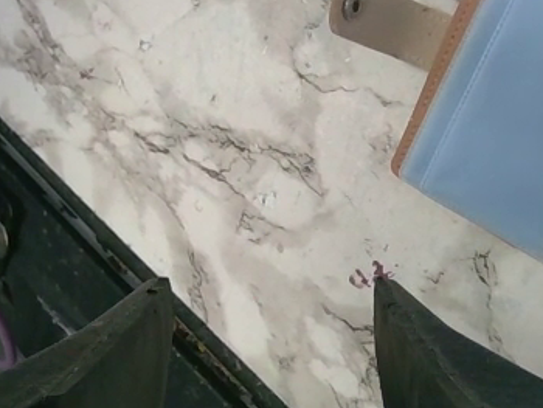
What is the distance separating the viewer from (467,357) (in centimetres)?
9.1

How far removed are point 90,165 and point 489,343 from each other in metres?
0.260

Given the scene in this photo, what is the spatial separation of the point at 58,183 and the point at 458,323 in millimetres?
285

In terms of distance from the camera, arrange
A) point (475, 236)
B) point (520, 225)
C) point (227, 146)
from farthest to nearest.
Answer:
point (227, 146)
point (475, 236)
point (520, 225)

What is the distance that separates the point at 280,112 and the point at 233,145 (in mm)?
34

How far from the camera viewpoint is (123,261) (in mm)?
378

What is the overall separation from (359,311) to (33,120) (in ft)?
0.890

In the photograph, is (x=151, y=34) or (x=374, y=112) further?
(x=151, y=34)

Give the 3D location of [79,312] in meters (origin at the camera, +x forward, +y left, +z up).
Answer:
(0.414, 0.129, -0.073)

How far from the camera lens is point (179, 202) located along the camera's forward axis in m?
0.333

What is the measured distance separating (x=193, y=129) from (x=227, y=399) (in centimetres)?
14.9

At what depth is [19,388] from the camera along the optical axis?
8.3cm

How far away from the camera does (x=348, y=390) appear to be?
0.277 m

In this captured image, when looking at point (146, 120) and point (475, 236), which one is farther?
point (146, 120)

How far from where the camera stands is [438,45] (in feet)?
0.737

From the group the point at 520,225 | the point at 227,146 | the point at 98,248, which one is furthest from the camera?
the point at 98,248

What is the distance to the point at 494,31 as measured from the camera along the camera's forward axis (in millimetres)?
198

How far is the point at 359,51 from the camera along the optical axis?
248 mm

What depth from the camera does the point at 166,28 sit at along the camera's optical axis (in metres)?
0.319

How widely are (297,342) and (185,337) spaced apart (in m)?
0.085

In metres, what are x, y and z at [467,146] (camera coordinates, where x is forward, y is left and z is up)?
(0.209, -0.068, 0.020)

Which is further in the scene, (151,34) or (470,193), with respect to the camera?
(151,34)

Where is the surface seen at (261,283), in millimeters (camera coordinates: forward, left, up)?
(303, 5, -39)
